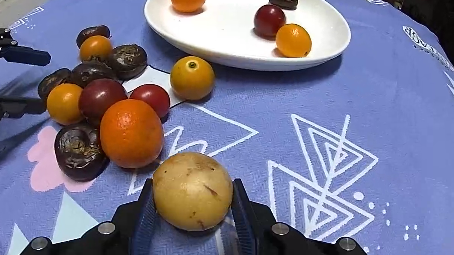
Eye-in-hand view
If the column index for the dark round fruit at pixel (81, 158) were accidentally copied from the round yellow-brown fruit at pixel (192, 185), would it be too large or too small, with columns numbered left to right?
Too large.
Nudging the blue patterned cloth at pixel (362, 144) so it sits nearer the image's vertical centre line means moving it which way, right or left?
Left.
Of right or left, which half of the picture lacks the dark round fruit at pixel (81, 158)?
Right.
